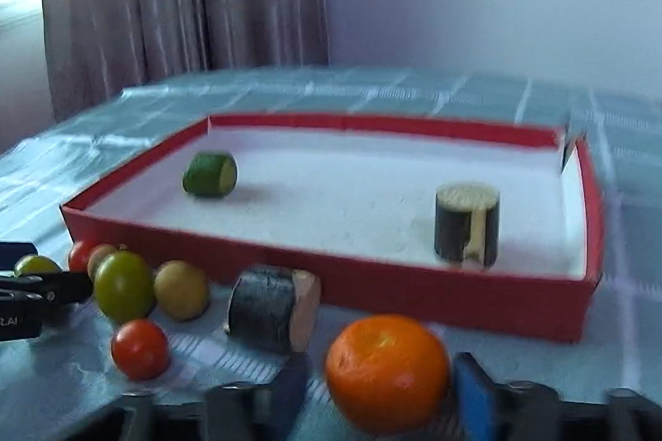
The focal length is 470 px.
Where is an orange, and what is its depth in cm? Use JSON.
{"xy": [387, 366], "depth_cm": 14.6}
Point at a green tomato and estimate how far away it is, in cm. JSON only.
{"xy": [122, 282], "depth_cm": 20.1}
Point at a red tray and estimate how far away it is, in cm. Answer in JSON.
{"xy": [332, 196], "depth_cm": 31.5}
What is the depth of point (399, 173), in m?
0.34
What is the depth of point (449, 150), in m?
0.35
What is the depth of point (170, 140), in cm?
35.5
